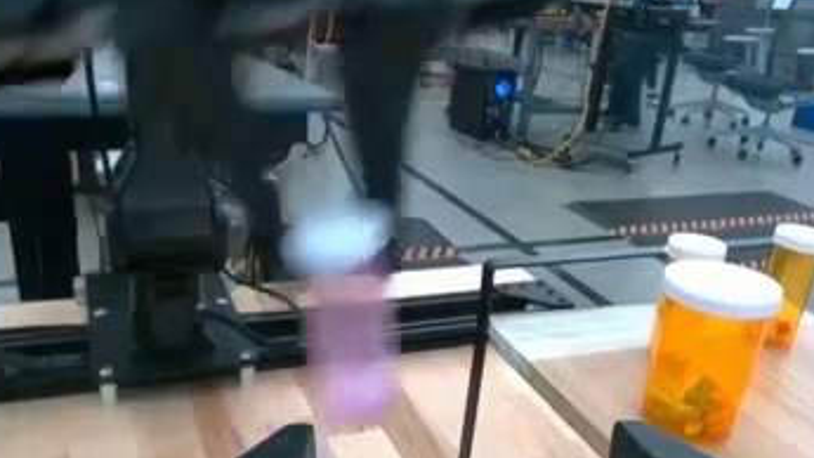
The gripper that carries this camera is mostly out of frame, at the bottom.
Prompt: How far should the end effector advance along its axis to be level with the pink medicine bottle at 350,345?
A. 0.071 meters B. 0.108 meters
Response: B.

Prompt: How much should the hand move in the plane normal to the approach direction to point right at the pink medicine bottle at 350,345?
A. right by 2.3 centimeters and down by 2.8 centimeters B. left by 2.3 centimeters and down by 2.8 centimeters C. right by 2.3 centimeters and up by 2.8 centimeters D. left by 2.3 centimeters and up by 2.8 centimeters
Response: B.

